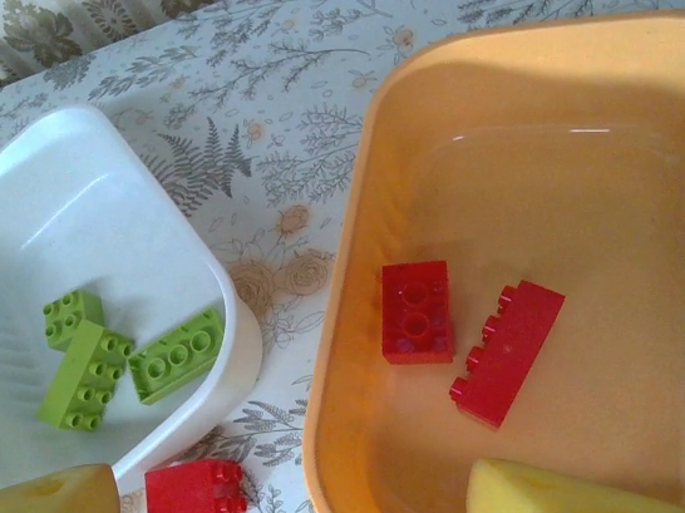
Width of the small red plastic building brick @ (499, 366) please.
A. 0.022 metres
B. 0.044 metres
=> A.
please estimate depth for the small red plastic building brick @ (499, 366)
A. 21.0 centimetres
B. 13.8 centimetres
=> A.
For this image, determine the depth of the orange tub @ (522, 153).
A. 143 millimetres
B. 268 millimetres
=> B.
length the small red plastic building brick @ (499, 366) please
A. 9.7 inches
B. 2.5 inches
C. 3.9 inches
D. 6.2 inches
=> B.
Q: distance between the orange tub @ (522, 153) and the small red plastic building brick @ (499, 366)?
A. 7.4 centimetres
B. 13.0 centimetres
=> B.
